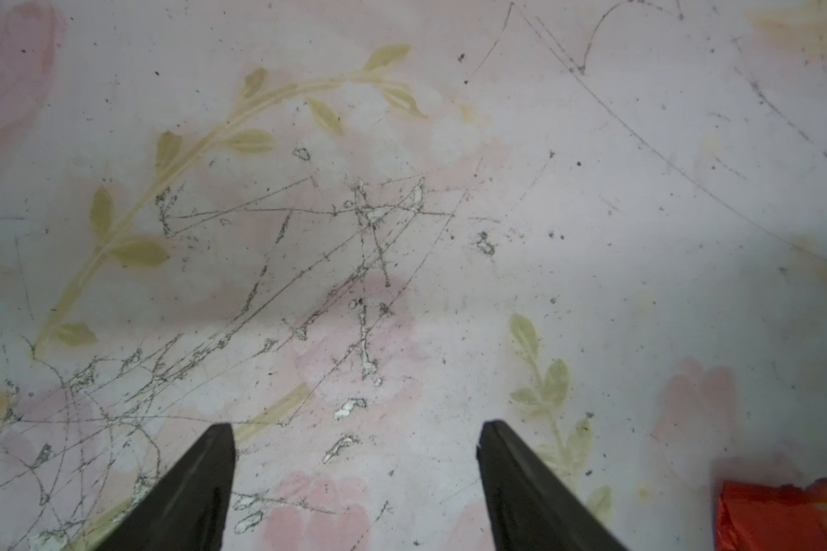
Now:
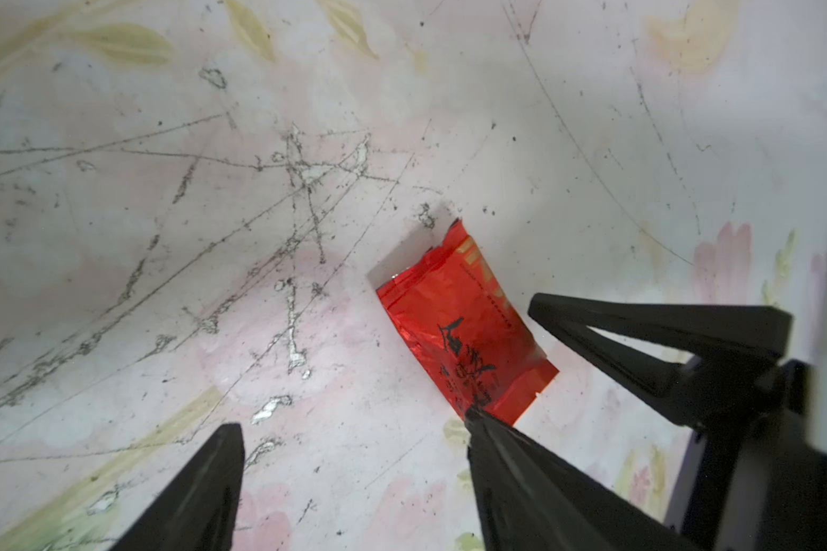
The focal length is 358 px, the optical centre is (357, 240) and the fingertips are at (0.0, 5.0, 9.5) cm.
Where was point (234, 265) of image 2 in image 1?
[317, 287]
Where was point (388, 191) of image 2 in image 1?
[444, 223]
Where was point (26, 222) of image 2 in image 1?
[192, 259]
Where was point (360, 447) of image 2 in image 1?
[433, 460]
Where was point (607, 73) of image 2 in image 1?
[698, 80]
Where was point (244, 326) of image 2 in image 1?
[326, 336]
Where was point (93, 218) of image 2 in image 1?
[228, 255]
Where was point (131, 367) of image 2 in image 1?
[248, 360]
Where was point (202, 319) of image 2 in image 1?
[295, 328]
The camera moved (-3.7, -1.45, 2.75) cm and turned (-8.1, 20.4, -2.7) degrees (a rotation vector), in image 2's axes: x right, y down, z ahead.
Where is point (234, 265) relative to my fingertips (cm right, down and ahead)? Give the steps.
Same point in image 1: (317, 287)
Lens distortion: small
Without the rotation = (317, 287) rotated by (8.1, -20.4, 2.7) degrees = (176, 233)
Disparity in x = 176 - 234 = -58 px
Pixels from centre = 176 - 357 = -181 px
Depth = (focal length · move right - pixels from centre · move ahead) / disparity = (358 · (-3.7) - (-181) · 2.75) / (-58) = (-1324.6 - (-497.75)) / (-58) = -826.85 / (-58) = 14.3 cm
Right of the camera = (x - centre x) · depth / focal length = (234 - 357) · 14.3 / 358 = -4.9 cm
Down from the camera = (y - centre y) · depth / focal length = (265 - 240) · 14.3 / 358 = 1.0 cm
Offset = (right, down, depth) - fingertips = (-4.9, 1.0, 14.3) - (0.0, 5.0, 9.5) = (-4.9, -4.0, 4.8) cm
Would closing now pinch that exact spot? no
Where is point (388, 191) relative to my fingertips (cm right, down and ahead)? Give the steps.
Same point in image 1: (444, 223)
Lens distortion: small
Without the rotation = (444, 223) rotated by (8.1, -20.4, 2.7) degrees = (317, 173)
Disparity in x = 317 - 388 = -71 px
Pixels from centre = 317 - 357 = -40 px
Depth = (focal length · move right - pixels from centre · move ahead) / disparity = (358 · (-3.7) - (-40) · 2.75) / (-71) = (-1324.6 - (-110)) / (-71) = -1214.6 / (-71) = 17.1 cm
Right of the camera = (x - centre x) · depth / focal length = (388 - 357) · 17.1 / 358 = 1.5 cm
Down from the camera = (y - centre y) · depth / focal length = (191 - 240) · 17.1 / 358 = -2.3 cm
Offset = (right, down, depth) - fingertips = (1.5, -2.3, 17.1) - (0.0, 5.0, 9.5) = (1.5, -7.3, 7.6) cm
Would closing now pinch that exact spot? no
